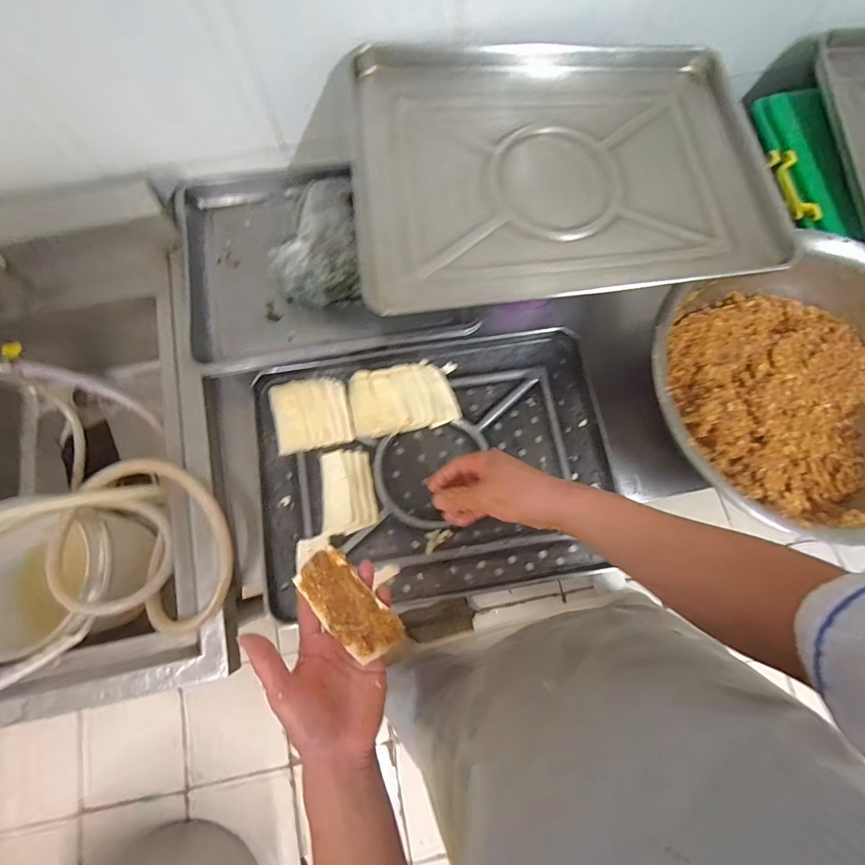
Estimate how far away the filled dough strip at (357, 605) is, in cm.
47.0
